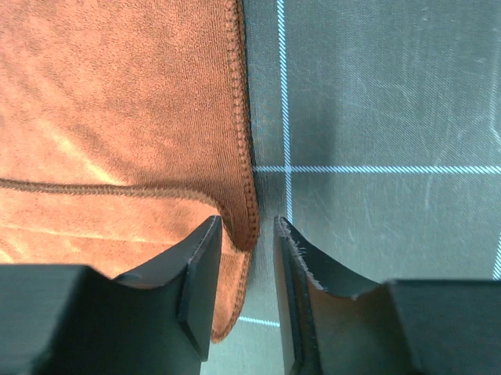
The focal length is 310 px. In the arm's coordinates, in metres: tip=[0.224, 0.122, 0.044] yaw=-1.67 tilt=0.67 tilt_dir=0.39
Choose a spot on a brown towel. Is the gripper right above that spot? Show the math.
Brown towel: at (124, 126)
Going straight down, the gripper lands at: (267, 202)
Error right in the image ≈ -0.089 m
Error up in the image ≈ 0.040 m
Image right, in the arm's axes = (cos(yaw), sin(yaw)) = (cos(-1.67), sin(-1.67)) = (-0.099, -0.995)
Image up, in the arm's axes = (-sin(yaw), cos(yaw)) = (0.995, -0.099)
Move = error right × image right + error up × image up = -0.089 × (-0.099, -0.995) + 0.040 × (0.995, -0.099) = (0.049, 0.085) m
Target = tip + move = (0.224, 0.122) + (0.049, 0.085) = (0.273, 0.207) m
Length of the move = √(0.049² + 0.085²) = 0.098 m
Lined up (within 0.02 m)? 0.098 ≥ 0.02, so no
